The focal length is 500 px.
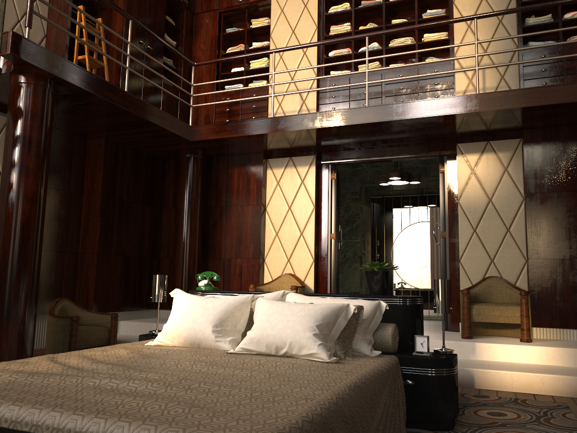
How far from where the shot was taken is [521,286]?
15.2 feet

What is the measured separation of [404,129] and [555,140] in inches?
53.7

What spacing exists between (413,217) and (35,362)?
572 cm

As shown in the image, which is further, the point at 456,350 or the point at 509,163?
the point at 509,163

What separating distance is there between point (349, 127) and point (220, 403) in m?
3.71

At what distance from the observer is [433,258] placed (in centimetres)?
681

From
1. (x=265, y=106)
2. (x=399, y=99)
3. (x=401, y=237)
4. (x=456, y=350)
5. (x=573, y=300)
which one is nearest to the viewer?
(x=456, y=350)

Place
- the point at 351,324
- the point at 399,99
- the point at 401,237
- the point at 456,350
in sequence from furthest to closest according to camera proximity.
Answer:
the point at 401,237, the point at 399,99, the point at 456,350, the point at 351,324

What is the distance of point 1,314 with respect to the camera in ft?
11.3

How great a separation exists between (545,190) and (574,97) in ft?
3.04

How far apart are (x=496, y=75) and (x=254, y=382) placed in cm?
438

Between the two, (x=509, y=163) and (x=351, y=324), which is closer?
(x=351, y=324)

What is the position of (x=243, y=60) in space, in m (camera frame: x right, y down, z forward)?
(-0.59, -2.04, 6.55)

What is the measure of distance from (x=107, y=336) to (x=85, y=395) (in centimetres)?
316

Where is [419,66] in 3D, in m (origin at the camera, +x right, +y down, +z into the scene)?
(1.40, -1.61, 5.34)

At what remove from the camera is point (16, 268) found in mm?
3490

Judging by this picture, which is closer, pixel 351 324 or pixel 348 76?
pixel 351 324

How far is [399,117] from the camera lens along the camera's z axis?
4.52 m

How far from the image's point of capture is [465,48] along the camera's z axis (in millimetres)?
5112

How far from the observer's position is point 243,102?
6105 millimetres

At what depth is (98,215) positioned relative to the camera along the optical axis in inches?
204

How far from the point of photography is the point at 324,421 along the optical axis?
1.41 metres

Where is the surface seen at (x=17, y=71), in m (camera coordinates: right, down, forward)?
(-1.96, -1.05, 3.62)
